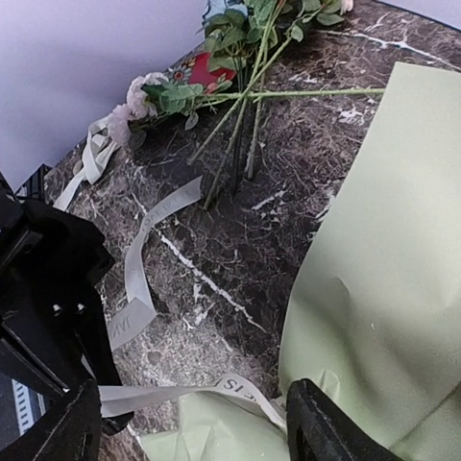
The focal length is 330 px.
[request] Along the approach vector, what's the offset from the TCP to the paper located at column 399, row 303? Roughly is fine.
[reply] Roughly 5 cm ahead of the tips.
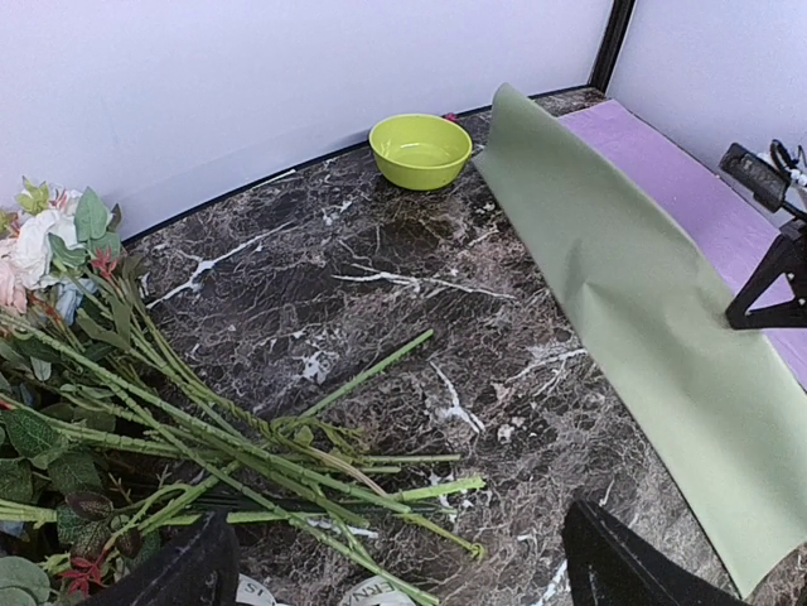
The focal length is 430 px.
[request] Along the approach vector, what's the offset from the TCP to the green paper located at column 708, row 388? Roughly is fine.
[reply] Roughly 17 cm ahead of the tips.
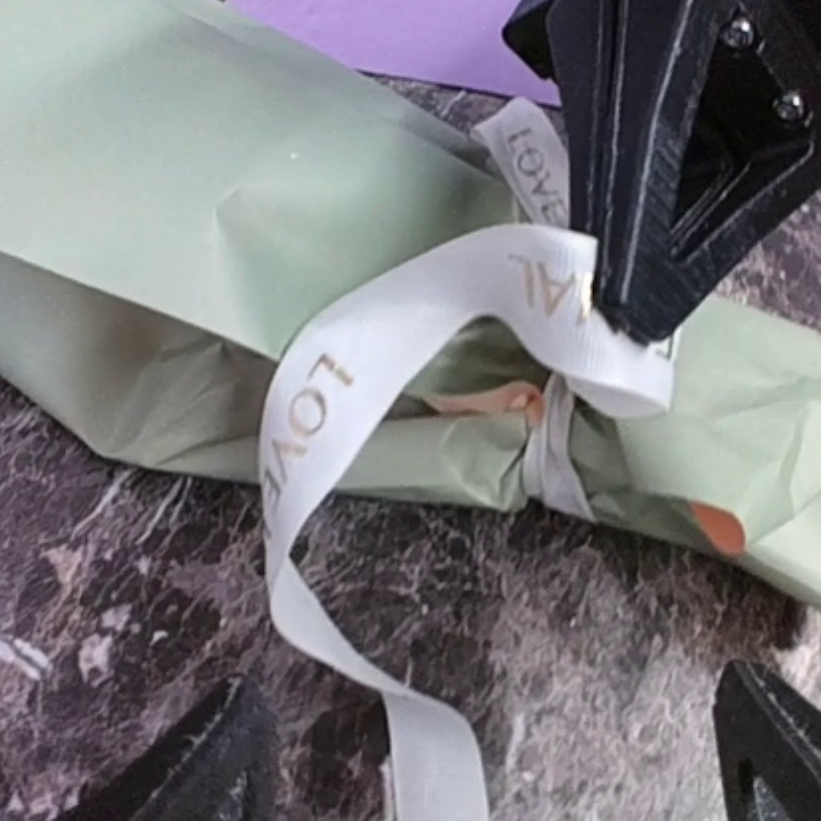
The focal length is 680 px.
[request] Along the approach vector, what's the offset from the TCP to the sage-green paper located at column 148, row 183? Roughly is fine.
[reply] Roughly 8 cm ahead of the tips.
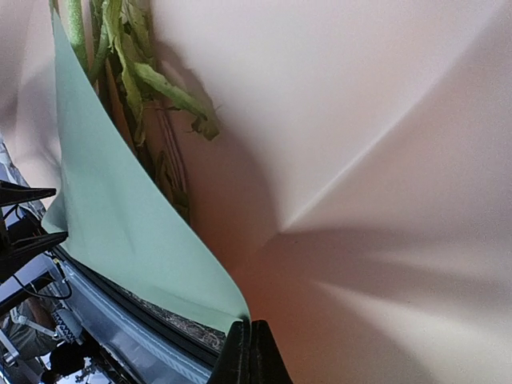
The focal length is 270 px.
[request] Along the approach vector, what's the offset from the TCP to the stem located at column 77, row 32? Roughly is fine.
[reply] Roughly 9 cm ahead of the tips.
